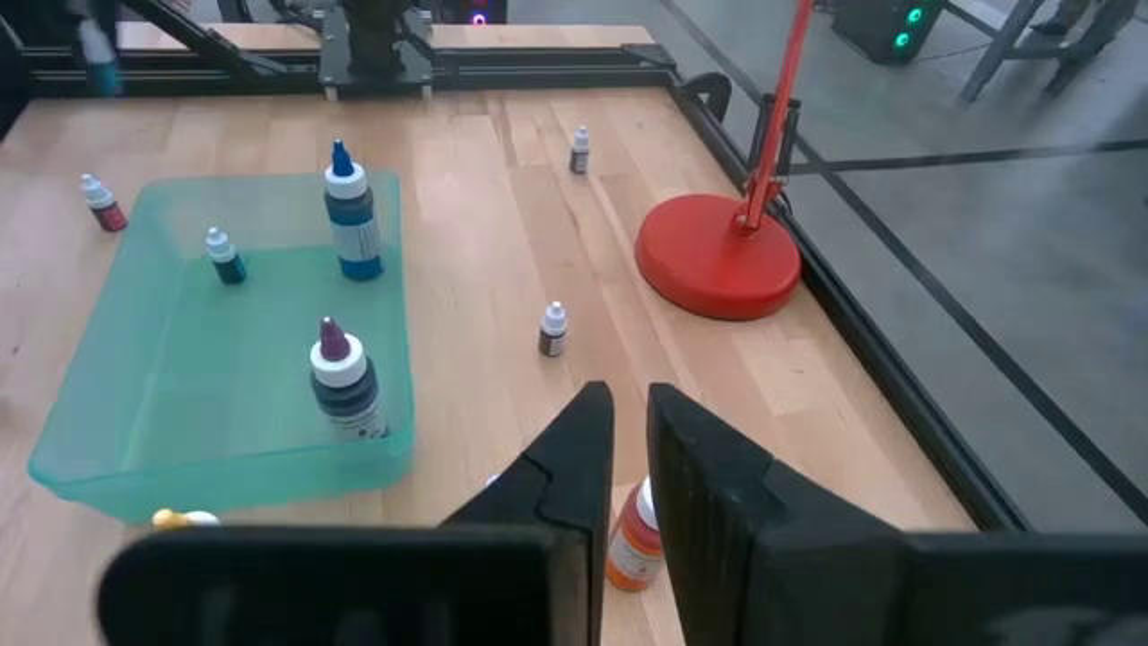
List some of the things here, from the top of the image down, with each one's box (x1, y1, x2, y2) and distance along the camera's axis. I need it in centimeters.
1. red lamp: [635, 0, 813, 319]; 50.4 cm
2. small dropper bottle: [569, 126, 590, 174]; 61.2 cm
3. blue bottle: [325, 140, 384, 280]; 42.2 cm
4. teal plastic bin: [29, 172, 414, 522]; 39.3 cm
5. small dropper bottle: [81, 174, 127, 231]; 46.9 cm
6. small dropper bottle: [206, 228, 246, 285]; 44.3 cm
7. small dropper bottle: [538, 301, 567, 357]; 42.4 cm
8. dark purple bottle: [310, 318, 387, 440]; 31.2 cm
9. orange bottle: [606, 477, 664, 592]; 30.8 cm

